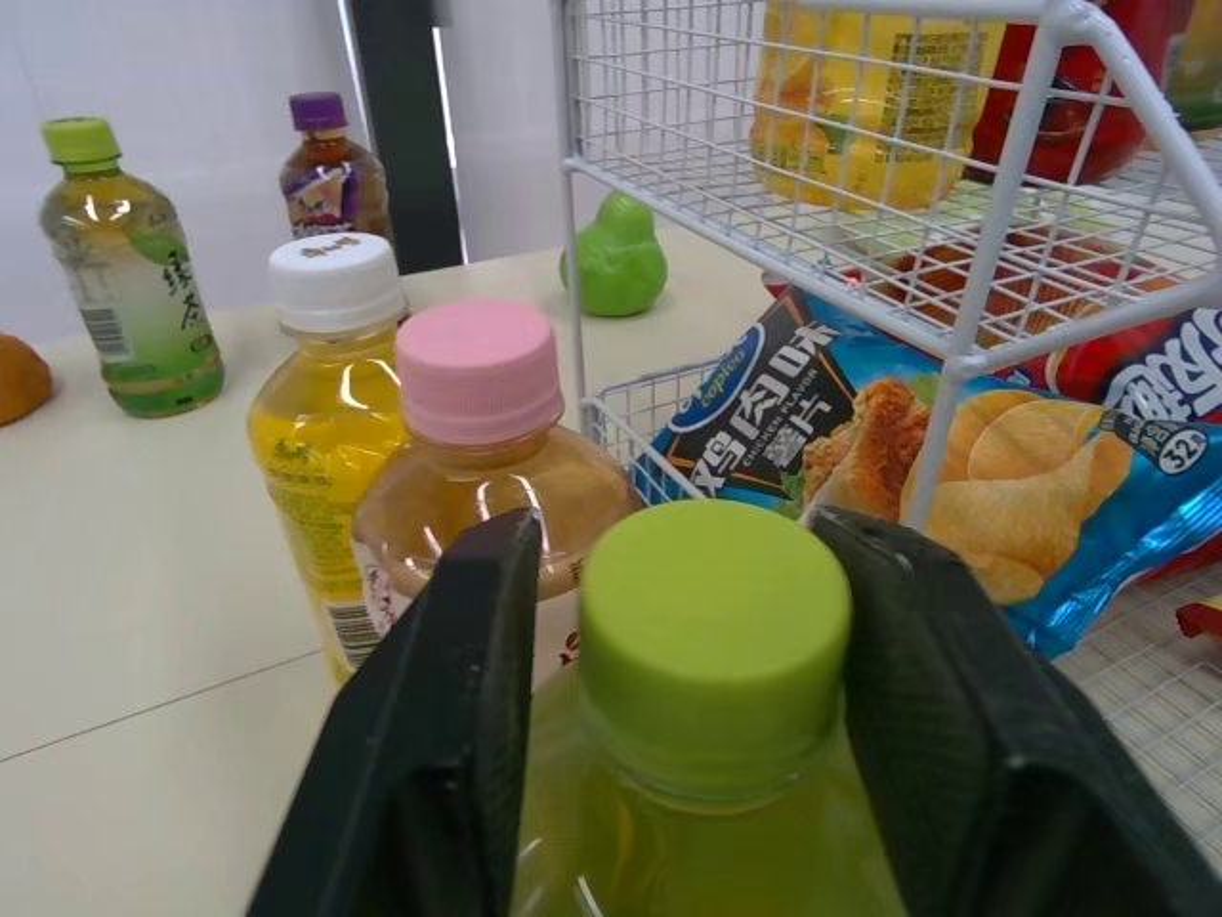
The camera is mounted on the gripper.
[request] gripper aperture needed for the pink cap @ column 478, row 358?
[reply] 2.8 cm
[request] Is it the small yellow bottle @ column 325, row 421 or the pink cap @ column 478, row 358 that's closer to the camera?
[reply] the pink cap
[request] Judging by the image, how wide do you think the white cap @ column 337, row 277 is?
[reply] 2.9 cm
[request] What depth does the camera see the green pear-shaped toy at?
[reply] 50.6 cm
